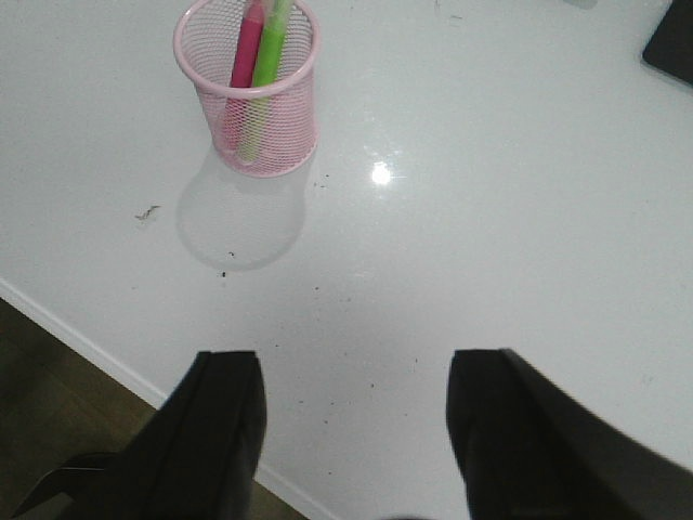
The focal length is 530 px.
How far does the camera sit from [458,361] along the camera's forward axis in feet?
0.358

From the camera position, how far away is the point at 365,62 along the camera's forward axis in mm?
452

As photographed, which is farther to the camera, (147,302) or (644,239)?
(644,239)

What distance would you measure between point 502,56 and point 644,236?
7.39 inches

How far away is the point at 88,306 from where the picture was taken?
357 millimetres

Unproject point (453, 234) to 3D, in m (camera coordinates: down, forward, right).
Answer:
(-0.009, 0.385, 0.080)

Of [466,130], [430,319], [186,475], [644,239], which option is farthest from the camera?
[466,130]

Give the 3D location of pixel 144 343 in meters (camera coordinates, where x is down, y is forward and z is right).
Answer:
(0.062, 0.347, -0.129)

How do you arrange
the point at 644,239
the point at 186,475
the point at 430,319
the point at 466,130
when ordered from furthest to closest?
1. the point at 466,130
2. the point at 644,239
3. the point at 430,319
4. the point at 186,475

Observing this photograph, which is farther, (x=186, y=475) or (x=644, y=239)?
(x=644, y=239)

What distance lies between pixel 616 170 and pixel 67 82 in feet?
1.438

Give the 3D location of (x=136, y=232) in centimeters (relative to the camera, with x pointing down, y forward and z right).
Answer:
(-1.1, 38.1, -14.6)

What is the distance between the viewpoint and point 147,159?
40.6 centimetres

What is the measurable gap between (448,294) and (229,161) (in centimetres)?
18.5

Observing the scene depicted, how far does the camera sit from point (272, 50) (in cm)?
34.7

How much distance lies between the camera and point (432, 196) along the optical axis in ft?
1.307

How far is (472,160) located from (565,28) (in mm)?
169

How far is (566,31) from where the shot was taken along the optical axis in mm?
471

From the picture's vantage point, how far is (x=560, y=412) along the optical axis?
0.285 ft

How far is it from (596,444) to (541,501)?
0.038 feet

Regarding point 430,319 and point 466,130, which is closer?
point 430,319

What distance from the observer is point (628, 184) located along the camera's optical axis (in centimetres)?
40.6

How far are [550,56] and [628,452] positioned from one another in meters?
0.447
